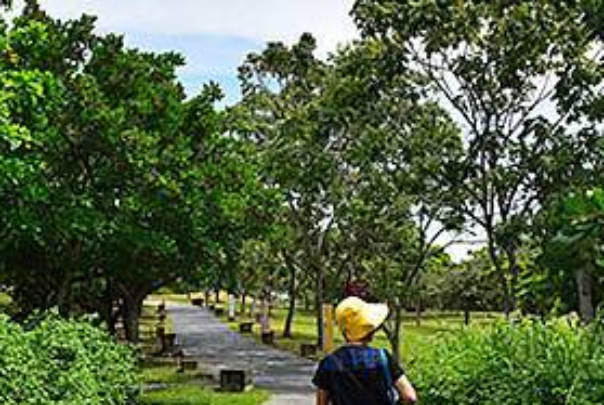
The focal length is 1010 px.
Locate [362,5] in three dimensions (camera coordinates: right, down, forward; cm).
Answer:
(126, -412, 2190)

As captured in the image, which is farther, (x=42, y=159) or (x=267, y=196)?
(x=267, y=196)

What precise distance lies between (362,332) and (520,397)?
1.86 m

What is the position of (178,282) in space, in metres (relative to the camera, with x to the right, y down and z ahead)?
(-3.10, 2.01, 25.27)

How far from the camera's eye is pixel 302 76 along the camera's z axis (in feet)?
105

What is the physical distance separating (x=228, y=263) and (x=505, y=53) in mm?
7238

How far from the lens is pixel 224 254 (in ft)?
66.8

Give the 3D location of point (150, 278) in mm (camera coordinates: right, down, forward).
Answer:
(-3661, 1825, 24239)

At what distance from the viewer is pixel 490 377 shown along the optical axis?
8.38m

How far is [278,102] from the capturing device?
32.0 m

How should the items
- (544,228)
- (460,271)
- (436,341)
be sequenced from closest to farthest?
1. (436,341)
2. (544,228)
3. (460,271)

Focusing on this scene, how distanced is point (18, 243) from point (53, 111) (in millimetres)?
3509

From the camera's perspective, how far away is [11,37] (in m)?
15.8

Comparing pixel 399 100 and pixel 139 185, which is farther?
pixel 399 100

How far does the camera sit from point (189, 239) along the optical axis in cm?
1739

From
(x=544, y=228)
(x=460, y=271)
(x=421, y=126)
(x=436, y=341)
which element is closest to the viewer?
(x=436, y=341)

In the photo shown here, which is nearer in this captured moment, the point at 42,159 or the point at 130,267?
the point at 42,159

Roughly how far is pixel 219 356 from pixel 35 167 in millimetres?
17847

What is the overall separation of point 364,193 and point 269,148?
4.33 meters

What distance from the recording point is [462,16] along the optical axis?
69.5ft

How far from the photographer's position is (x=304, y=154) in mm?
27203

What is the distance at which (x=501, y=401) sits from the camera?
735cm

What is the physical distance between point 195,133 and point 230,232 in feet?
7.46
